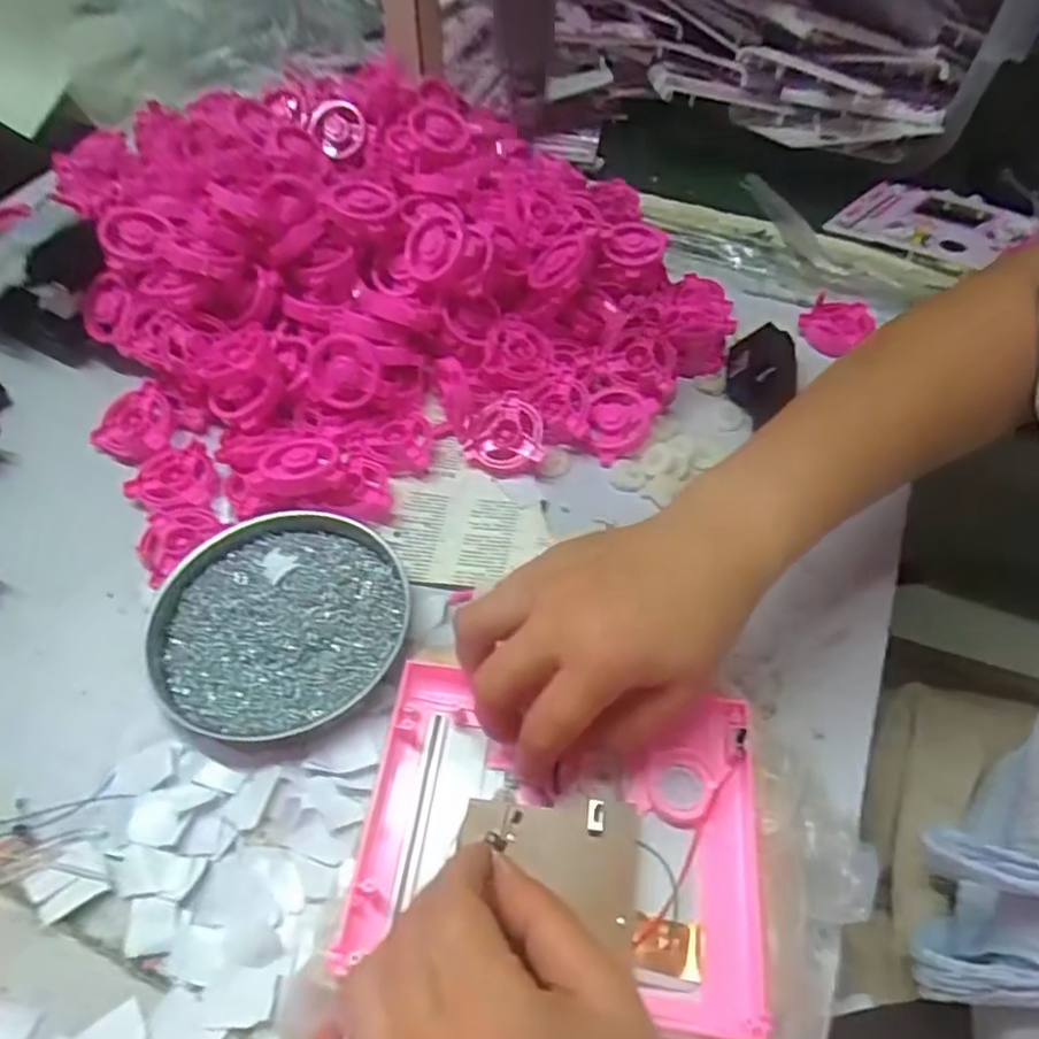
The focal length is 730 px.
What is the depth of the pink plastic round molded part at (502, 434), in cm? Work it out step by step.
Edges: (459, 439), (544, 439)
Real size ≈ 5.6 cm
Apparent size = 544 − 459 = 85 px
Depth = focal length × real size / apparent size = 730 × 5.6 / 85 = 48.1 cm
